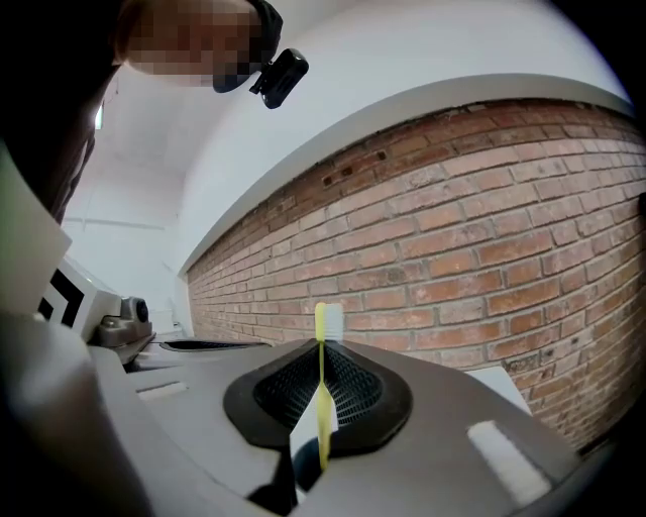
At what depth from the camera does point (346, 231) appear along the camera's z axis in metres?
0.44

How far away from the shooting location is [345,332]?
427 millimetres

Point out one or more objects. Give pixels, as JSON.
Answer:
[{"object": "thin handle", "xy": [323, 413]}]

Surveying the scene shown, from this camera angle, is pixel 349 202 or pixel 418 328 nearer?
pixel 418 328

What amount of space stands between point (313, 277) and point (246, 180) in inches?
17.70

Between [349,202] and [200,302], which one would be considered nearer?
[349,202]

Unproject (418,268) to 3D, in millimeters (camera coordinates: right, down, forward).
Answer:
(226, 16, 332)

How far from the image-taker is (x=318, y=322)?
0.10 m

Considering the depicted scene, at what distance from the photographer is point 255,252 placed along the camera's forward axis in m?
0.69

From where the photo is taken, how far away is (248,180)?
504mm

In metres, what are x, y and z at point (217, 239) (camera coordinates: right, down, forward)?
(-0.784, -0.159, 0.988)

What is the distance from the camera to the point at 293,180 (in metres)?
0.57

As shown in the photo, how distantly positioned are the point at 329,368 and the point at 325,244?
0.41 meters

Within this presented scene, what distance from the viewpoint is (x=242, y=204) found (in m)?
0.60

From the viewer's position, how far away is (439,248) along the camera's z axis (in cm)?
30.6

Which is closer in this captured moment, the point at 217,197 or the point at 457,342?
the point at 457,342

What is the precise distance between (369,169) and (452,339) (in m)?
0.50

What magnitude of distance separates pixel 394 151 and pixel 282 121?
0.40 meters
